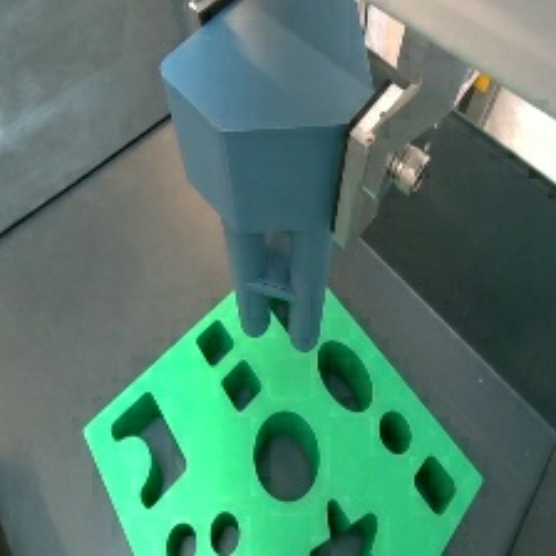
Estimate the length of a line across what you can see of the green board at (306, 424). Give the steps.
True size ≈ 28.4 cm
Edges: (90, 424), (438, 424)
Size in pixels = 438 − 90 = 348 px
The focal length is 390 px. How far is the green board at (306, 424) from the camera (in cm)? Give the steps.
Depth = focal length × true size ÷ size in pixels = 390 × 28.4 ÷ 348 = 31.8 cm
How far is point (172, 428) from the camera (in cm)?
31.2
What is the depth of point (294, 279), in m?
0.18
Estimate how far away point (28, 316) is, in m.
0.41
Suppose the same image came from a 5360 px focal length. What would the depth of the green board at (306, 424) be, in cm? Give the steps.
Depth = focal length × true size ÷ size in pixels = 5360 × 28.4 ÷ 348 = 437.4 cm
